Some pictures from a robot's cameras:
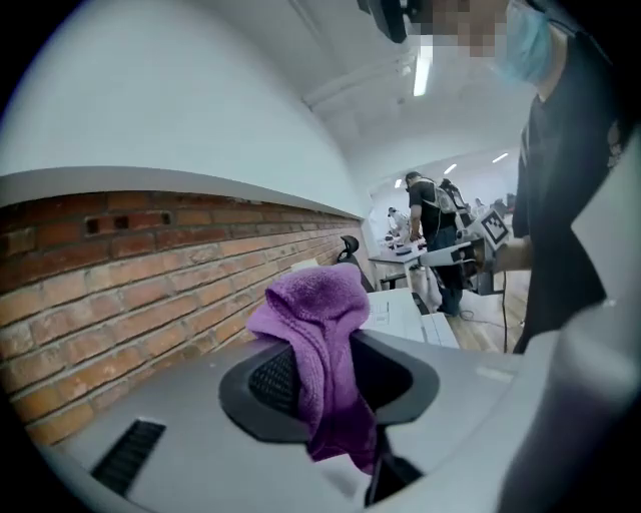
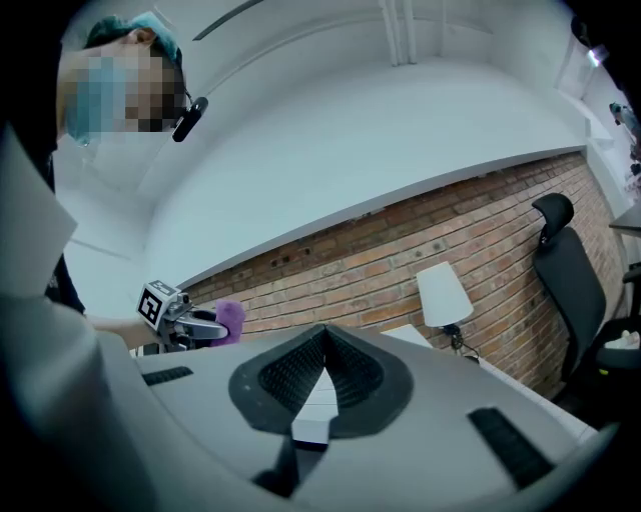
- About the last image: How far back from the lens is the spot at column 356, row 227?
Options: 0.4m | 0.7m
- 0.7m
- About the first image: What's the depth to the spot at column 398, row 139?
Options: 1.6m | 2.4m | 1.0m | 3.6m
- 2.4m
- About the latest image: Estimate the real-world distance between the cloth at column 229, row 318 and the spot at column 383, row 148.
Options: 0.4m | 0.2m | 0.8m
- 0.8m
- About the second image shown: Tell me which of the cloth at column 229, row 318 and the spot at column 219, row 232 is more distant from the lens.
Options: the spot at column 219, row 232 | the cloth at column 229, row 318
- the spot at column 219, row 232
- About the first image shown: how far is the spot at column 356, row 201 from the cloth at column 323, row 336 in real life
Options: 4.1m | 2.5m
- 2.5m
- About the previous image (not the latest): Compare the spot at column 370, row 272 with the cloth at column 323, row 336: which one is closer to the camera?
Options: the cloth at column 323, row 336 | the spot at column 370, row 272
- the cloth at column 323, row 336
